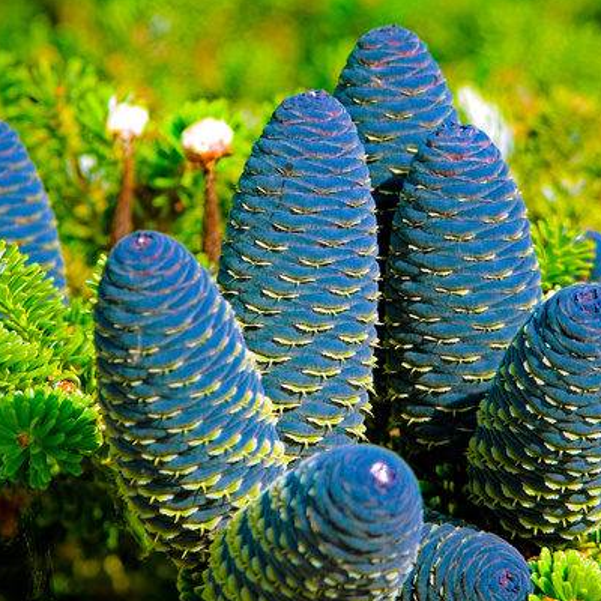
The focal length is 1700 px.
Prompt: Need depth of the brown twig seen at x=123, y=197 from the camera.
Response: 349 millimetres

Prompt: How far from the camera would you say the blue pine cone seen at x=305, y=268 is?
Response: 284 millimetres

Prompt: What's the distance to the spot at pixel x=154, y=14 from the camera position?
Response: 464 millimetres

